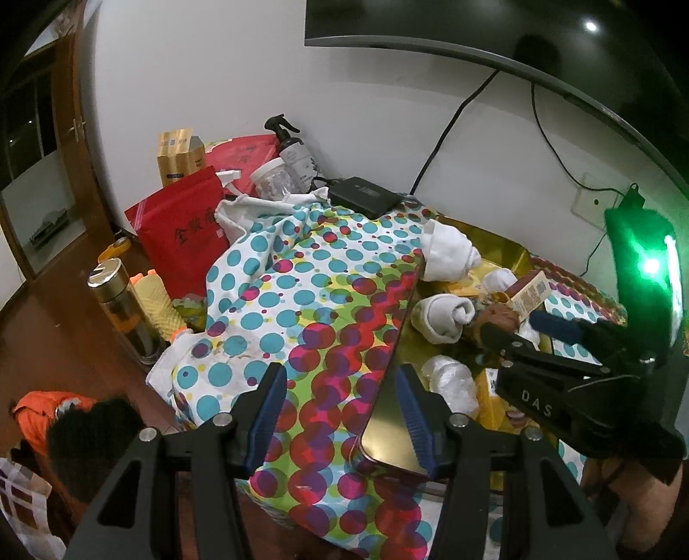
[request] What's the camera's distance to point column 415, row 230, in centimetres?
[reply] In camera coordinates, point column 415, row 230 has a depth of 42 cm.
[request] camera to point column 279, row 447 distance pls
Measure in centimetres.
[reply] Along the camera's viewing axis, point column 279, row 447 is 18 cm out.
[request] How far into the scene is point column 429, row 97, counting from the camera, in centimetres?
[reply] The z-distance from the camera to point column 429, row 97 is 34 cm.
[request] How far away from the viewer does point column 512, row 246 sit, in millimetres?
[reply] The distance between the lens and point column 512, row 246 is 330 mm.
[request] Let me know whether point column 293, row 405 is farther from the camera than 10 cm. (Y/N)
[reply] Y
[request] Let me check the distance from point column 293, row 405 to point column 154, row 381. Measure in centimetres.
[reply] distance from point column 293, row 405 to point column 154, row 381 is roughly 30 cm
